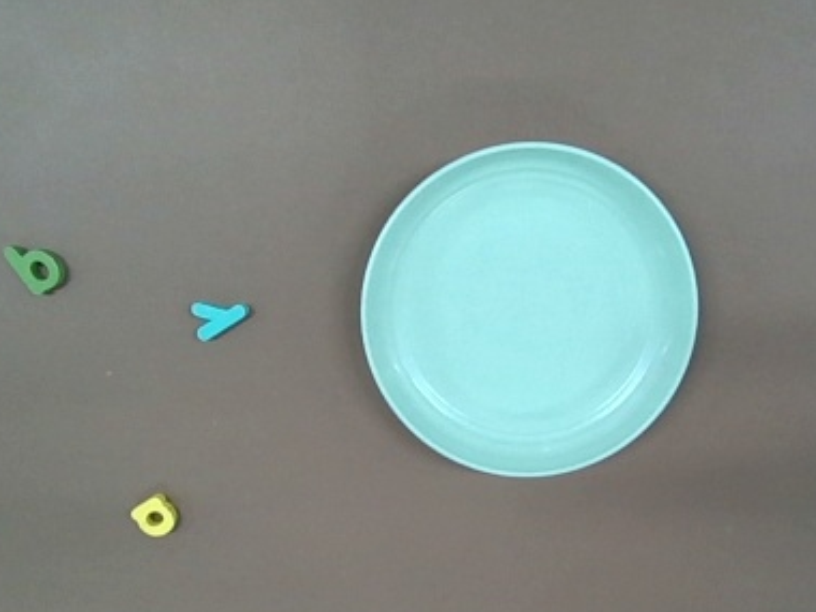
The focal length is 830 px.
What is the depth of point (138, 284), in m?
0.508
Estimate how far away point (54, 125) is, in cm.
48.0
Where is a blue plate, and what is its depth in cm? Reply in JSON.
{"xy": [529, 312], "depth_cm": 51.0}
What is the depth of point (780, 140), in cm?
48.3
